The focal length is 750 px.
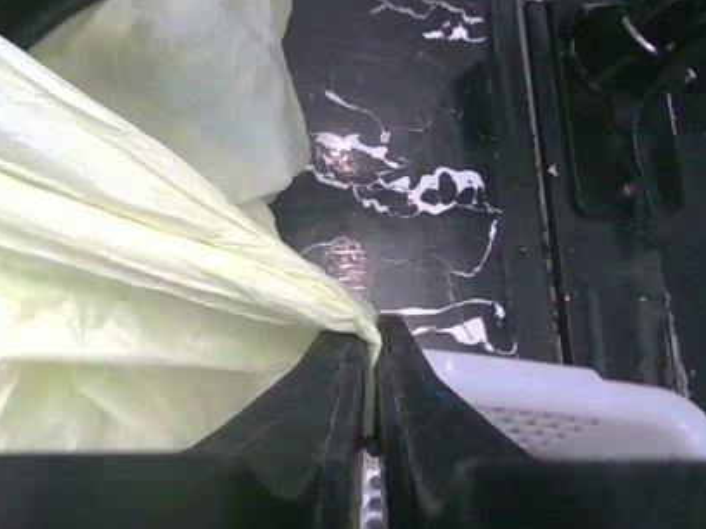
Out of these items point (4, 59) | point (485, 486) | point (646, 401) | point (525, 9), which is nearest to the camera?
point (485, 486)

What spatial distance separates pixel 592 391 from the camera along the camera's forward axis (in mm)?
283

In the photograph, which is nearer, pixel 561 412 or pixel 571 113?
pixel 561 412

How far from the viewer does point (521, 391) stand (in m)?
0.278

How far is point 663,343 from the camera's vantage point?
0.413 metres

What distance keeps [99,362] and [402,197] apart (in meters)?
0.274

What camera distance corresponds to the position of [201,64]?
0.221 m

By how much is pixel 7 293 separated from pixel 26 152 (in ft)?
0.092

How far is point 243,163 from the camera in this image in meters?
0.222

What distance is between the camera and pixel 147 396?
144 millimetres

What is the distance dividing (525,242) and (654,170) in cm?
9.0

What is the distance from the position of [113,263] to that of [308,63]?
29.5 centimetres

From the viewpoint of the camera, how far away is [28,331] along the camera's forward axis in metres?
0.131

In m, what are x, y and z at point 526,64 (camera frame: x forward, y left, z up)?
(0.426, -0.101, 0.116)

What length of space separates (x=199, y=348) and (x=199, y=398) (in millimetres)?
16

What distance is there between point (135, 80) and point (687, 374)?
13.36 inches

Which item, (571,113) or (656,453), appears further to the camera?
(571,113)

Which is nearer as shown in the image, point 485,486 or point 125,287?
point 485,486

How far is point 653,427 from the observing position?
0.290 m

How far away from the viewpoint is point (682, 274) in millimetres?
423

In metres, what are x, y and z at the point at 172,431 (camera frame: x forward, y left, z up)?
(0.146, 0.035, -0.032)

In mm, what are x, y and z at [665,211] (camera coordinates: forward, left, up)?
(416, -178, 30)

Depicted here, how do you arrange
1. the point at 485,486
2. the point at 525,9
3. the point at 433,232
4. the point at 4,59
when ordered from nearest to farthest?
the point at 485,486 < the point at 4,59 < the point at 433,232 < the point at 525,9
